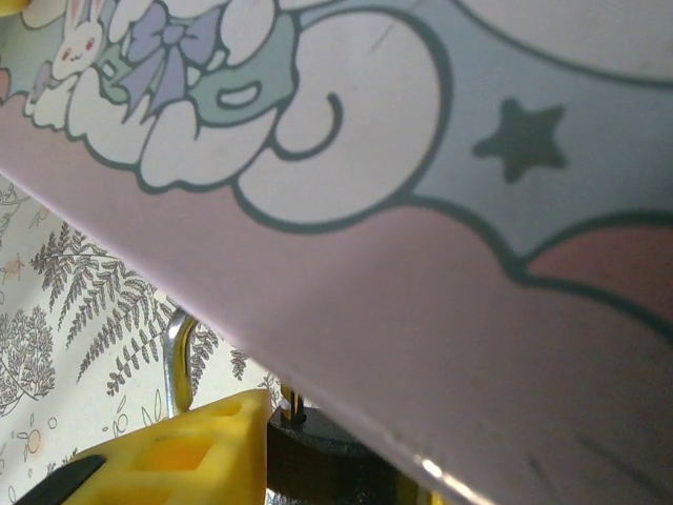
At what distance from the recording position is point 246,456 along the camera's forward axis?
73 millimetres

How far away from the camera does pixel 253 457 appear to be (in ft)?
0.256

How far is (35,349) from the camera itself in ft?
0.612

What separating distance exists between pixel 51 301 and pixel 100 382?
6.0 centimetres

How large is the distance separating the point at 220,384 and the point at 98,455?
6.4 cm

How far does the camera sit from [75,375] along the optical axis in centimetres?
16.7

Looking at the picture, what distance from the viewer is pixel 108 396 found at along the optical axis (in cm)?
15.3

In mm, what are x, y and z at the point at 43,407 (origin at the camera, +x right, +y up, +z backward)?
(-126, -66, -172)

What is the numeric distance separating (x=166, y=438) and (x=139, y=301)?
10.0 centimetres

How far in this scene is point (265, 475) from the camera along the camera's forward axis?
0.295 feet

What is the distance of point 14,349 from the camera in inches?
7.70

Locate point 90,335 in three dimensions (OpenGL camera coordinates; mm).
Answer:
(-103, -34, -168)

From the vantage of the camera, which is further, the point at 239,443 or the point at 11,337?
the point at 11,337

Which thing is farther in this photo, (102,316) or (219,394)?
(102,316)

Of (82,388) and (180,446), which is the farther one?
(82,388)

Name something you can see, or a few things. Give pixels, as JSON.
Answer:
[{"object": "thin pin", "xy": [292, 404]}, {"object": "thin metal shackle", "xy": [177, 348]}, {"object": "tiny black padlock", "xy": [327, 463]}, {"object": "pale blue cartoon tin", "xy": [421, 210]}]

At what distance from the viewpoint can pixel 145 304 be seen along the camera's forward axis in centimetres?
15.6
